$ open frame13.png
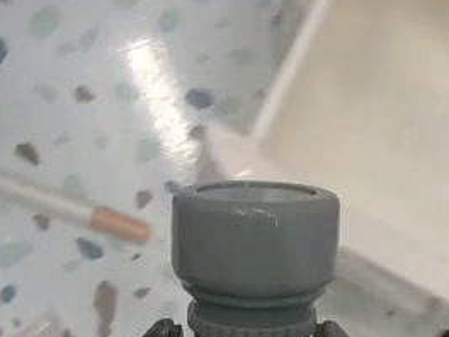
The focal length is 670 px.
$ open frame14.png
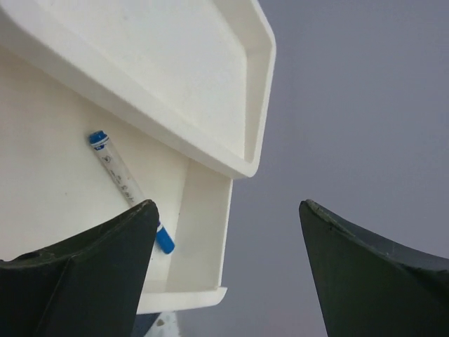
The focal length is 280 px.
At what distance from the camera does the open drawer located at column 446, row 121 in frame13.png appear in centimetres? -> Around 30.8 cm.
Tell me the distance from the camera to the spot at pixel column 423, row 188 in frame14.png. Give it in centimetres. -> Around 34.2 cm.
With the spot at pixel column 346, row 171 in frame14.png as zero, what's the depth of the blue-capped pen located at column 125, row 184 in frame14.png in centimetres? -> Around -12.2 cm.
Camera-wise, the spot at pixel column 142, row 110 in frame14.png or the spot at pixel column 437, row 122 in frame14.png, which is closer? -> The spot at pixel column 142, row 110 in frame14.png.
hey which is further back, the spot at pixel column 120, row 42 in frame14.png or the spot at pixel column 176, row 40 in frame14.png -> The spot at pixel column 176, row 40 in frame14.png.
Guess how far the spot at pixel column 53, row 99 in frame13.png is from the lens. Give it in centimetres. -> Around 38.1 cm.
